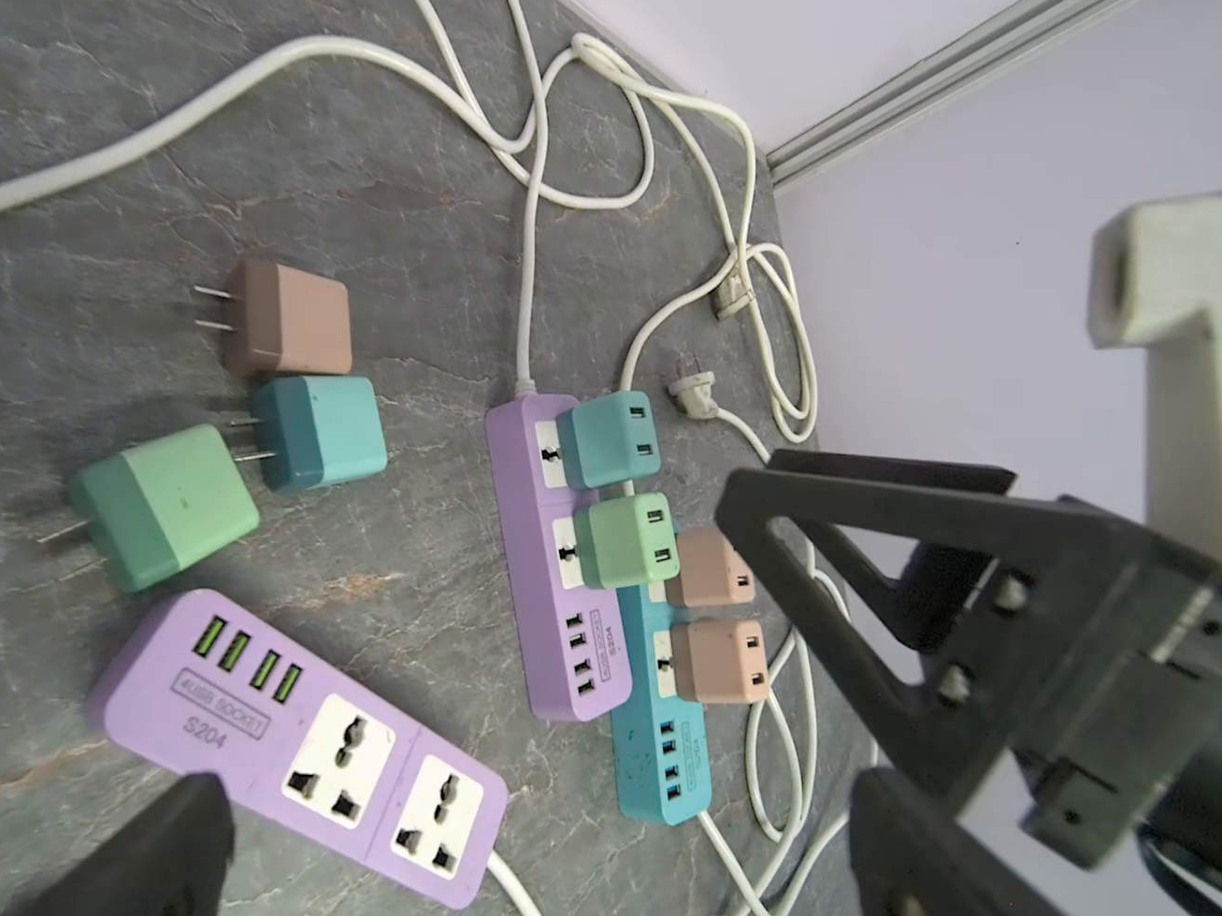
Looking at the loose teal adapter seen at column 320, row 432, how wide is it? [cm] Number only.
5.1
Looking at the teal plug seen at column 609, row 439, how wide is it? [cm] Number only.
5.0
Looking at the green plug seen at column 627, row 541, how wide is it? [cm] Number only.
5.0
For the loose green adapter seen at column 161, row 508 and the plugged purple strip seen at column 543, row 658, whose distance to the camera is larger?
plugged purple strip
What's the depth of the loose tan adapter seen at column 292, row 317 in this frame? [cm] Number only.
25.8
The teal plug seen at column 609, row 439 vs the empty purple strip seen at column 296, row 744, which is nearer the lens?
empty purple strip
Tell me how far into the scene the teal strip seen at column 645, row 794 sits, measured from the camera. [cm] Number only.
34.8
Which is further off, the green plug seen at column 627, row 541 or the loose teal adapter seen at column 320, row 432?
green plug
